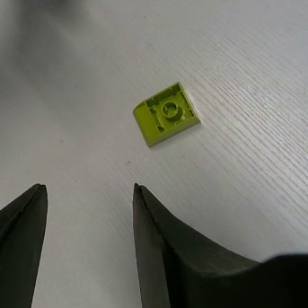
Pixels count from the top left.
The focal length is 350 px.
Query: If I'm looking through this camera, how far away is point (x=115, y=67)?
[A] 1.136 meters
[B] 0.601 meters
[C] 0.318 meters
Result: C
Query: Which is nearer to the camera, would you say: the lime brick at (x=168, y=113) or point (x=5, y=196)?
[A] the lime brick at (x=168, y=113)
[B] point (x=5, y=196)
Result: A
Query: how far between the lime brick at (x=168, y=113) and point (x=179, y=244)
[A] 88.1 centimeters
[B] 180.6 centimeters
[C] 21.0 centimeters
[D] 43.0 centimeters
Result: C
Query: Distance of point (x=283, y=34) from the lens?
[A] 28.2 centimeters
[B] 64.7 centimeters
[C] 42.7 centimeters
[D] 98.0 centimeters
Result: A
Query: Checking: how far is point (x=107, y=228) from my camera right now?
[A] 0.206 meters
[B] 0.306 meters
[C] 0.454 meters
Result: B
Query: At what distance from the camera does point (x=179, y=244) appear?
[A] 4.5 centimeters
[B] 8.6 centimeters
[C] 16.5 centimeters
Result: B
